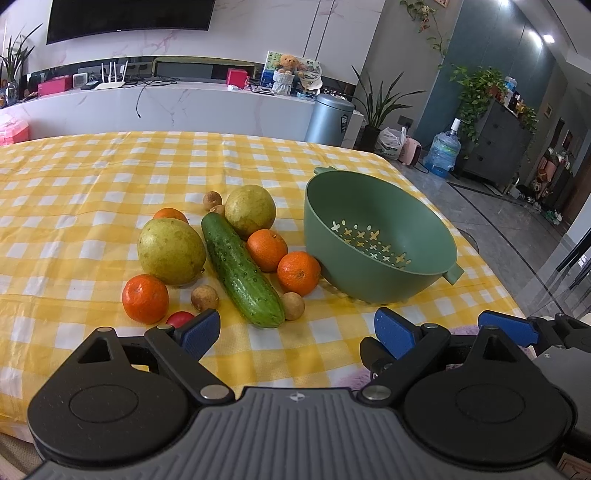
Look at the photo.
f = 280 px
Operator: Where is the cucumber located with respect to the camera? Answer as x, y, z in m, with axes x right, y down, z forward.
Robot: (-0.042, 0.038, 0.239)
